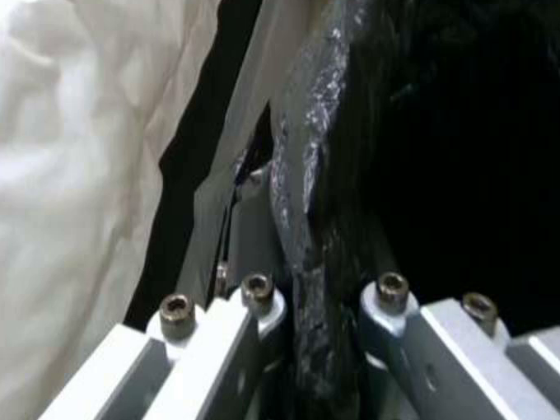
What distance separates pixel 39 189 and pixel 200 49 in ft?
1.011

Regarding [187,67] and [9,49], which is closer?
[9,49]

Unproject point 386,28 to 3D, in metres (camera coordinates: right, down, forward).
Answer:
(0.032, -0.041, 0.122)

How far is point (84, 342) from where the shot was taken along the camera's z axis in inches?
13.35

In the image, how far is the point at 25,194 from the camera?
310 millimetres

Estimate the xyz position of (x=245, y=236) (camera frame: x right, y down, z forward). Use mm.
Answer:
(-10, 6, 116)

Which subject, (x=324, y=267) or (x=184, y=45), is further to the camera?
(x=184, y=45)

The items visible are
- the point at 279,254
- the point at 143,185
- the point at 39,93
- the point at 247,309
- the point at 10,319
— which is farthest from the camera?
the point at 143,185

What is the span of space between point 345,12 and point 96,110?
0.326 metres

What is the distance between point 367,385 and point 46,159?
12.76 inches

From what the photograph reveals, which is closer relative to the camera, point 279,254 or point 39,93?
point 279,254

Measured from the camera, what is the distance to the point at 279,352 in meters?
0.099

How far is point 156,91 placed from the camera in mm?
476

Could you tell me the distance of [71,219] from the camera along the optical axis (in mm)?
335

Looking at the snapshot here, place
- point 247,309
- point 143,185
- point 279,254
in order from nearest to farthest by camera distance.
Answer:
1. point 247,309
2. point 279,254
3. point 143,185

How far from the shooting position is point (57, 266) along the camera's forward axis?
319mm

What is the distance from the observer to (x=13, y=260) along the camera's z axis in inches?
11.54

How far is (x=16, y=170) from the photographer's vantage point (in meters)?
0.309

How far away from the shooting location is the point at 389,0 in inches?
4.87

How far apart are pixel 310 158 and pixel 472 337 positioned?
4.8cm

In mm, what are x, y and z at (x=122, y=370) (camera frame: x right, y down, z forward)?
(-31, 24, 78)

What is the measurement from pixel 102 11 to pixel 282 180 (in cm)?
38.0
